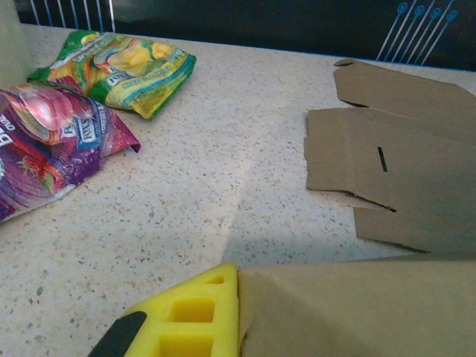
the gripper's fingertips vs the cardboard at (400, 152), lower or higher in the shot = lower
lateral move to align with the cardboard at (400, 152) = right: 0.18 m
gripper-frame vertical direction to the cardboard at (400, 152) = down
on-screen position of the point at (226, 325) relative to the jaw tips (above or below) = below
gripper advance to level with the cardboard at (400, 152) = 0.24 m
